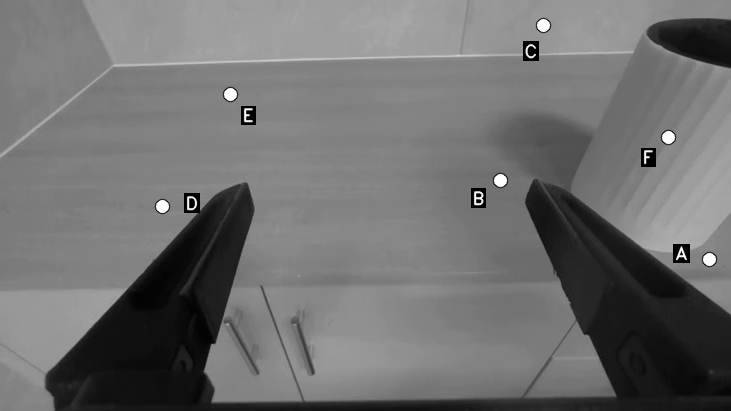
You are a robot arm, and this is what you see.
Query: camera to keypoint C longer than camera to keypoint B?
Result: Yes
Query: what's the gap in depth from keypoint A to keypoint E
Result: 30.6 centimeters
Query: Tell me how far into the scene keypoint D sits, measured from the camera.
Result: 49.6 centimeters
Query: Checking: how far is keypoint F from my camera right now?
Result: 34.6 centimeters
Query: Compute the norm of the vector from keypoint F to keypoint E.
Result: 69.0 centimeters
